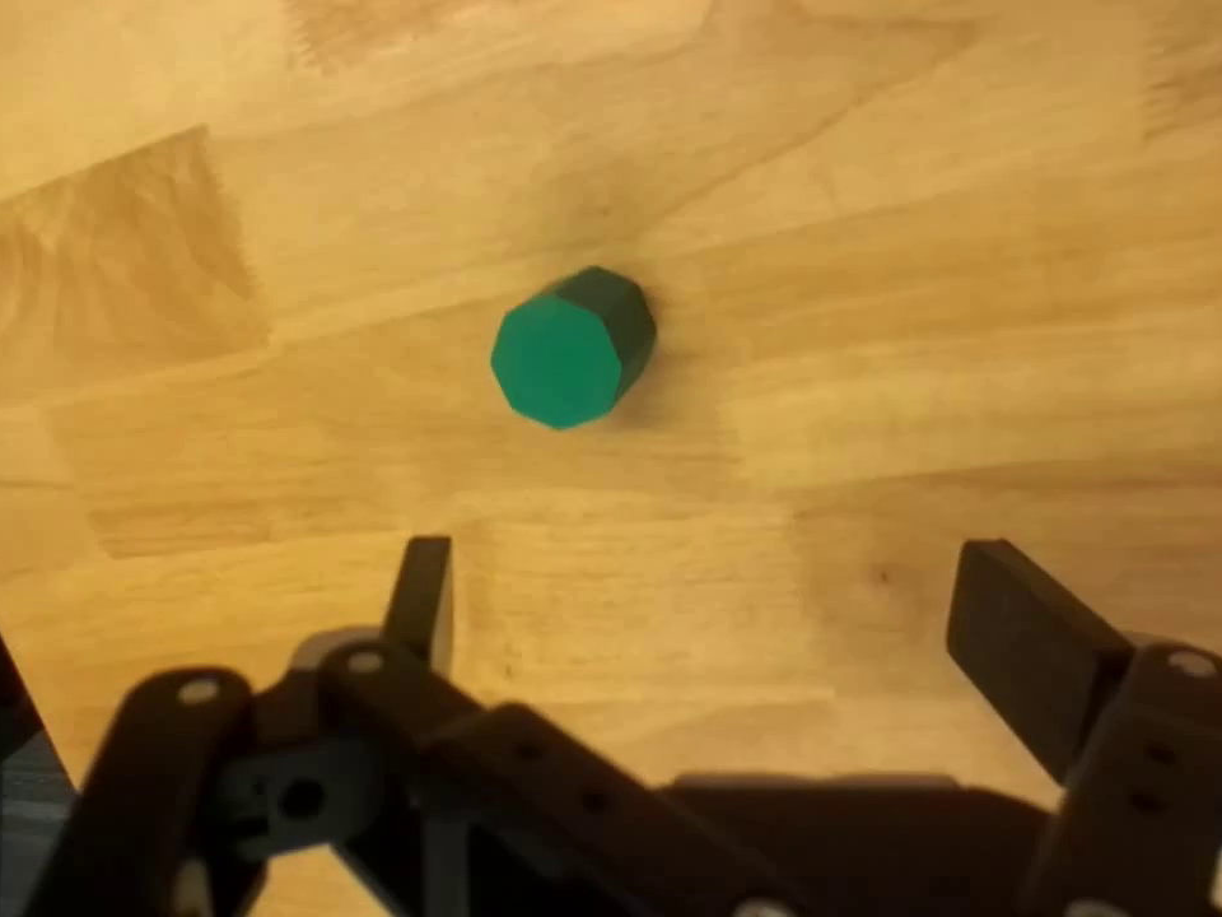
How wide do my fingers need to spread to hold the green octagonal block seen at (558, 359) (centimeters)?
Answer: roughly 5.1 centimeters
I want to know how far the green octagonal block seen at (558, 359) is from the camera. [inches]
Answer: roughly 10.2 inches
